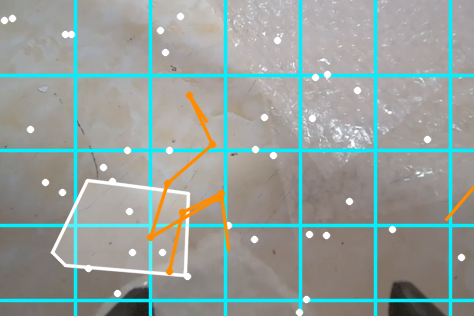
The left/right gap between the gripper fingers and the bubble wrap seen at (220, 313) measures 2.5 cm to the left.
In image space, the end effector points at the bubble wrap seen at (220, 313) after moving down.
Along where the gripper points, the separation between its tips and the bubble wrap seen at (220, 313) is 4.2 cm.
